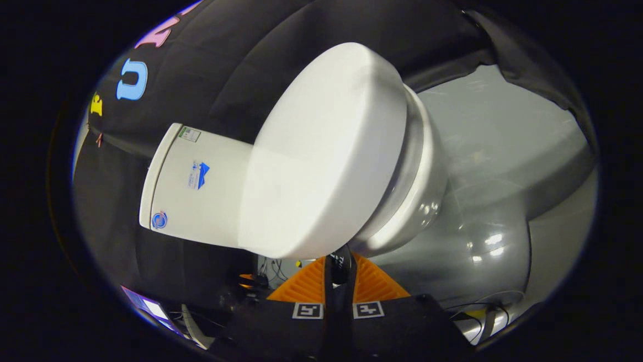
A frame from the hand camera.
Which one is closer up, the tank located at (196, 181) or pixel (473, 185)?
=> Closer: pixel (473, 185)
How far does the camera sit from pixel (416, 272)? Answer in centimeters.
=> 31.6 centimeters or so.
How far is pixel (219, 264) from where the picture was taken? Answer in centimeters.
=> 95.1 centimeters or so.
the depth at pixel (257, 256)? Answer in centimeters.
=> Looks like 115.5 centimeters.
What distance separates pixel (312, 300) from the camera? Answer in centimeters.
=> The depth is 7.6 centimeters.
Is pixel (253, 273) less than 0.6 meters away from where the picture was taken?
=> no
